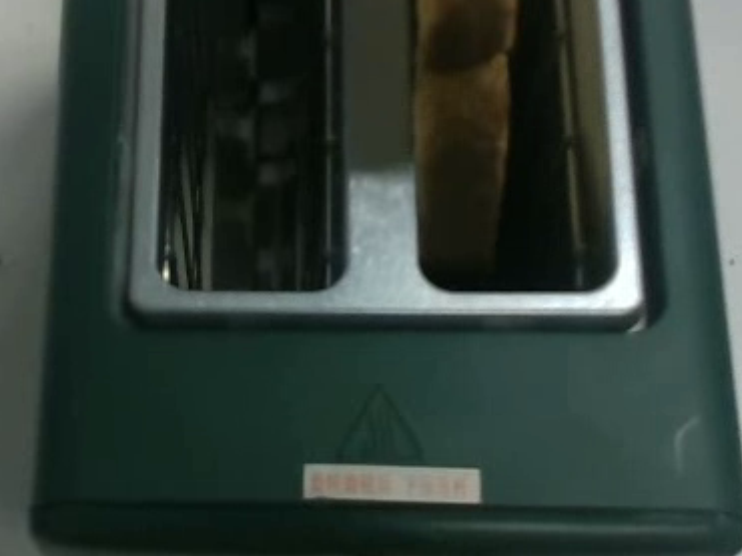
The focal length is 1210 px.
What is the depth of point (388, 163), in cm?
22.4
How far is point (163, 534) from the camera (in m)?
0.214
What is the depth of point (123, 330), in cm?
22.0
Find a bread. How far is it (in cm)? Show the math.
Location: (468, 5)
Endpoints: (415, 120), (507, 124)
Size in the image = sqrt((507 - 415)**2 + (124 - 120)**2) = 92 px
True size ~ 1.5 cm
Depth = focal length * true size / size in the image = 1210 * 1.5 / 92 = 19.7 cm
